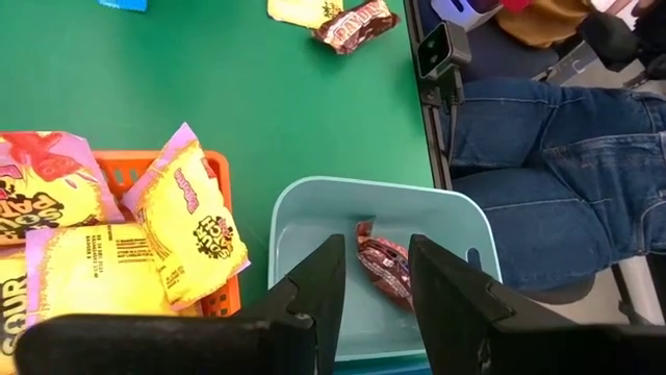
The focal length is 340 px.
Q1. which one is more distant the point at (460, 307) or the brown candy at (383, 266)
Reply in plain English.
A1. Between the brown candy at (383, 266) and the point at (460, 307), the one that lies farther from the camera is the brown candy at (383, 266).

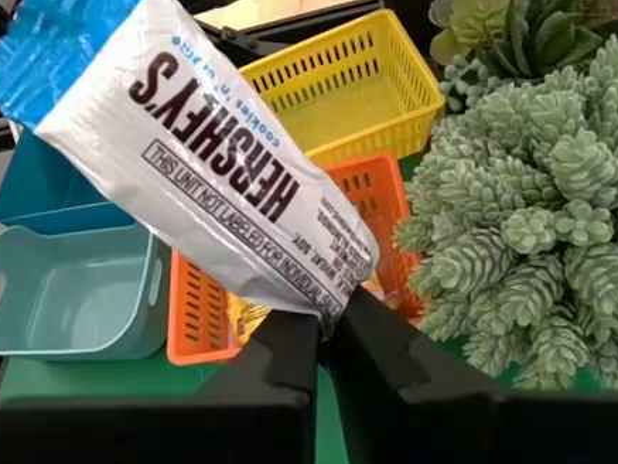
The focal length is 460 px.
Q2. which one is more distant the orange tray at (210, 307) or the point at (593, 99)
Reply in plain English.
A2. Between the point at (593, 99) and the orange tray at (210, 307), the one that lies farther from the camera is the orange tray at (210, 307).

